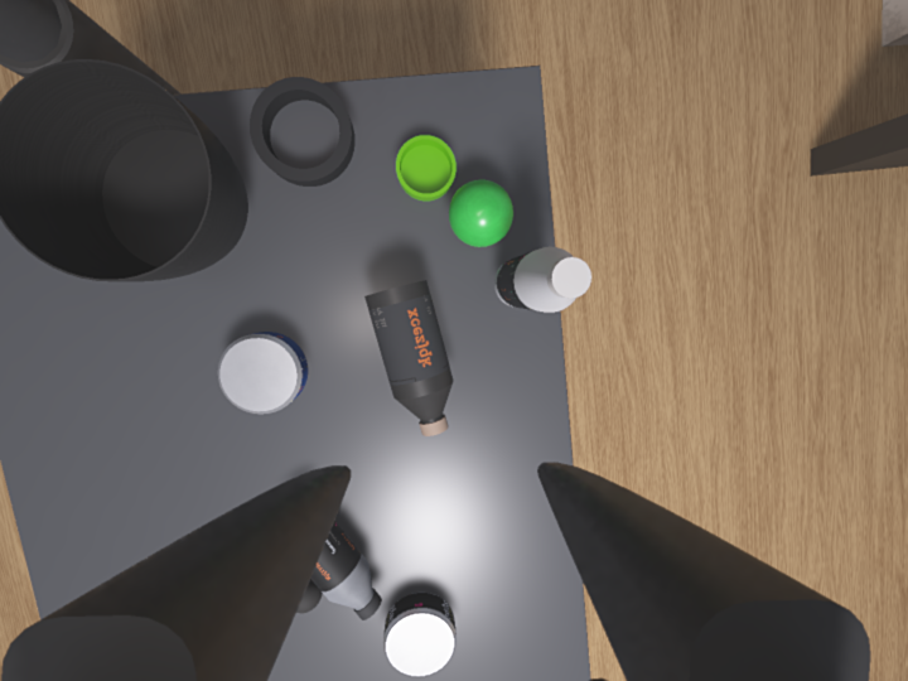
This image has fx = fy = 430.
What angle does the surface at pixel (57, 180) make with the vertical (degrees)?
7
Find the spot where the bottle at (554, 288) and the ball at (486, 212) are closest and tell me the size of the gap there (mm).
24
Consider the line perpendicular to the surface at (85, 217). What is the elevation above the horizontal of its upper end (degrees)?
12
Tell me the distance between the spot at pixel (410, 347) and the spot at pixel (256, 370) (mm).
164
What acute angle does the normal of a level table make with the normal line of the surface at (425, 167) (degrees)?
0
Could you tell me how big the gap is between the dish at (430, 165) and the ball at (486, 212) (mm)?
12
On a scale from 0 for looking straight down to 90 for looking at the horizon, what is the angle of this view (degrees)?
8
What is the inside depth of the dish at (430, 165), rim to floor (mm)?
16
